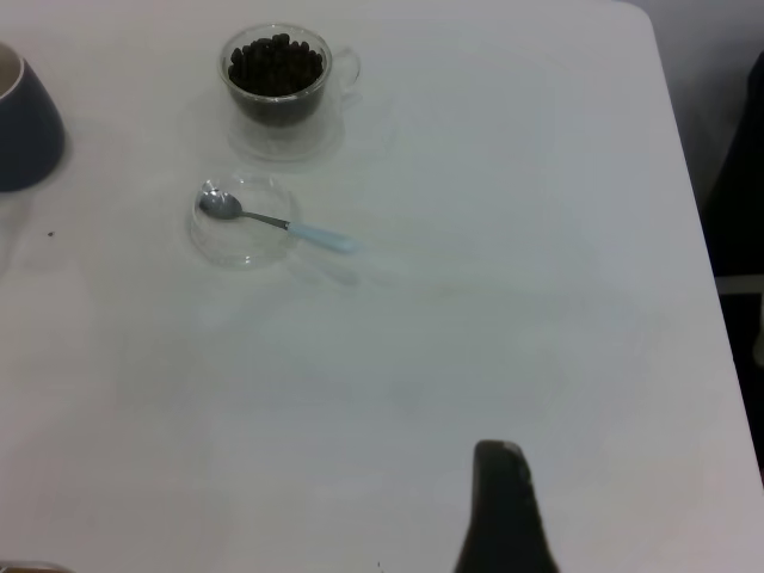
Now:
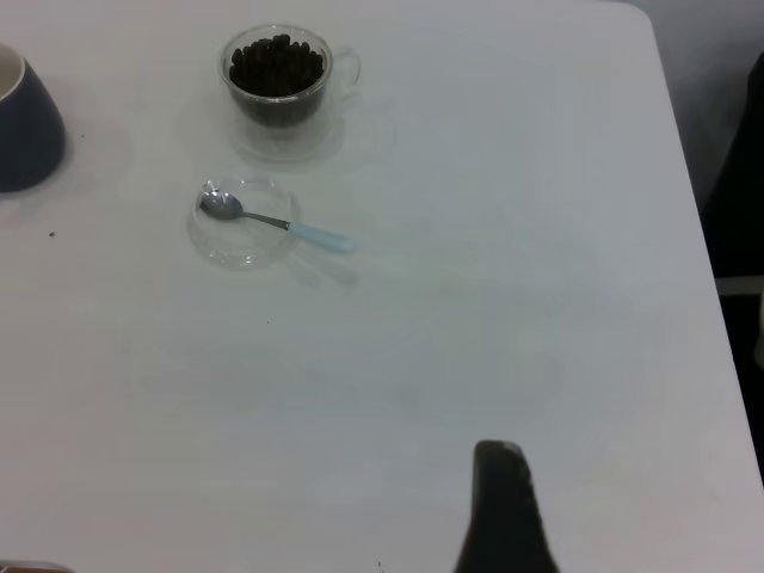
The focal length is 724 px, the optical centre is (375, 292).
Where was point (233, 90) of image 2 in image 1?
[232, 89]
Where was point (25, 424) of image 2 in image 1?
[24, 424]
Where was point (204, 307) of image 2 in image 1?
[203, 307]
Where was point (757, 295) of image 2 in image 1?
[758, 294]
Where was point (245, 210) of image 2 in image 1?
[244, 210]
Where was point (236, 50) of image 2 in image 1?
[236, 50]
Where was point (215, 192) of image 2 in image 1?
[214, 192]
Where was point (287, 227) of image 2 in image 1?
[286, 227]
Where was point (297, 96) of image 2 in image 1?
[297, 95]
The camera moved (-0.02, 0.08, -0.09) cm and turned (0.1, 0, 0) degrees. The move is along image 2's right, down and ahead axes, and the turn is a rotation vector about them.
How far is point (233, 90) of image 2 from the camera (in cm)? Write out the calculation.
Same point in image 1: (232, 89)
Lens distortion: small
Without the rotation = (232, 89) rotated by (-0.1, 0, 0) degrees = (232, 90)
Disparity in x = 232 − 233 = -1 px, too small to triangulate
Estimated depth ≈ 54.4 cm
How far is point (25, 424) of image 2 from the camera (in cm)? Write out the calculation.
Same point in image 1: (24, 424)
Lens distortion: small
Without the rotation = (24, 424) rotated by (-0.1, 0, 0) degrees = (24, 425)
Disparity in x = 24 − 25 = -1 px, too small to triangulate
Estimated depth ≈ 47.8 cm
